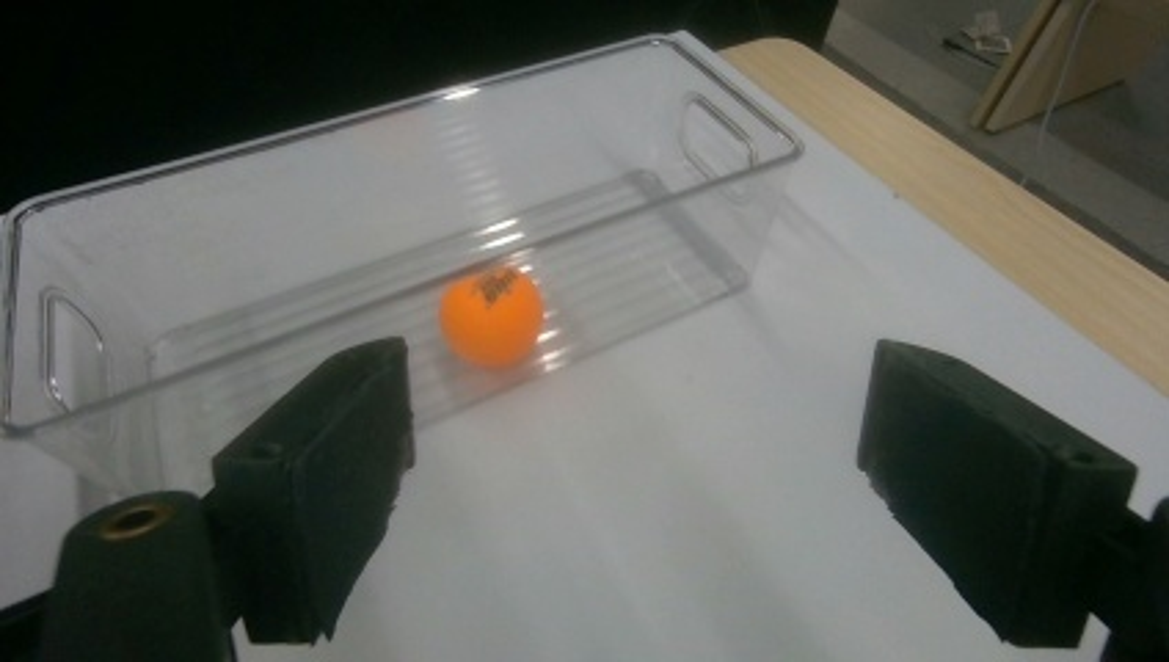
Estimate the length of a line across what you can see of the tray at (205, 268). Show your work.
True size ≈ 12.0 cm
Edges: (355, 116), (435, 418)
Size in the image = √((435 - 355)² + (418 - 116)²) = 312 px
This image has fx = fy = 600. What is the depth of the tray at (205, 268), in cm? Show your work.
Distance = focal length · true size / size in the image = 600 · 12.0 / 312 = 23.1 cm
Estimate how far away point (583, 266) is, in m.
0.21
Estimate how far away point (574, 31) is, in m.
1.23
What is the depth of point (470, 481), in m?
0.22
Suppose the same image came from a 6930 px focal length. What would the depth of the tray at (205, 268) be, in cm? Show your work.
Distance = focal length · true size / size in the image = 6930 · 12.0 / 312 = 266.5 cm
